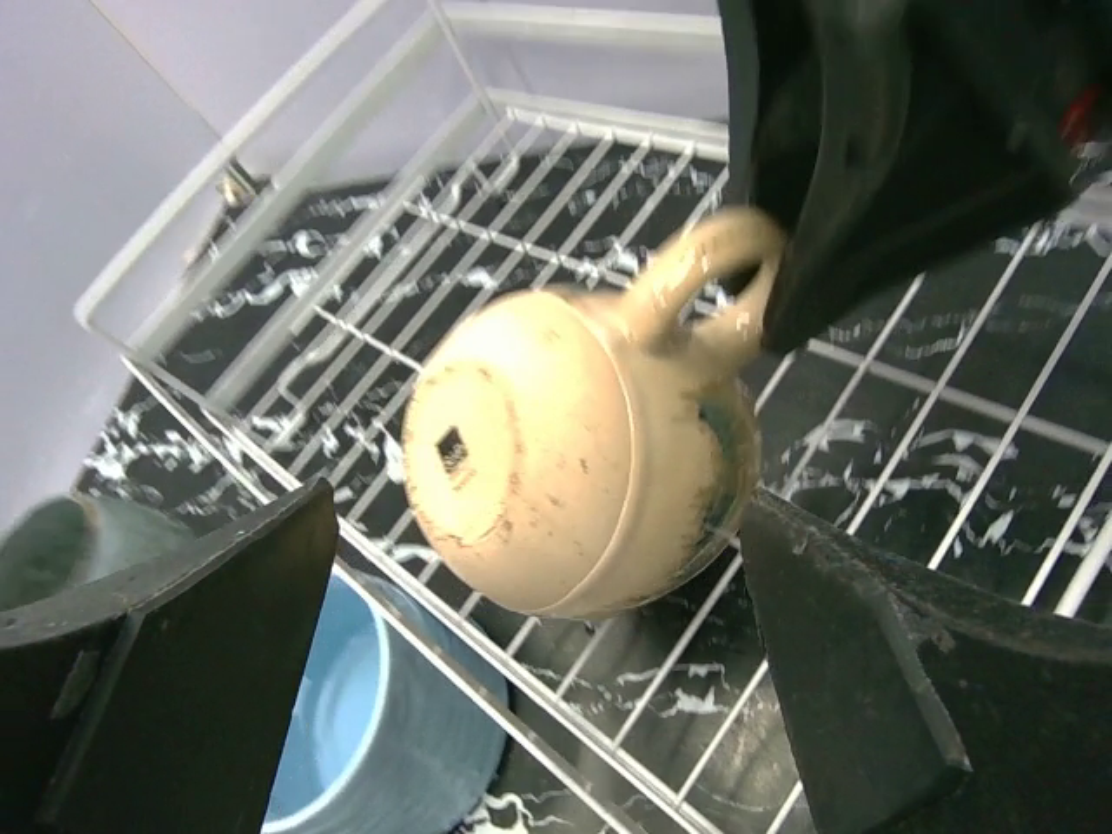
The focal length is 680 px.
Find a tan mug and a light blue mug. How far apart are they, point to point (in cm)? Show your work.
Tan mug: pixel (581, 442), depth: about 16.6 cm
Light blue mug: pixel (391, 751), depth: about 22.3 cm
Offset in the image plane: about 11.9 cm
Depth offset = 22.3 - 16.6 = 5.7 cm
Straight-line distance = sqrt(offset in the image plane^2 + depth offset^2) = sqrt(11.9^2 + 5.7^2) = 13.2 cm
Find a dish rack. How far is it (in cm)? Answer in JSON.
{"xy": [384, 346], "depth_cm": 43.1}
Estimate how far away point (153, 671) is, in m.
0.08
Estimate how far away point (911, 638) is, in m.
0.08
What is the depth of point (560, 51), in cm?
44.4
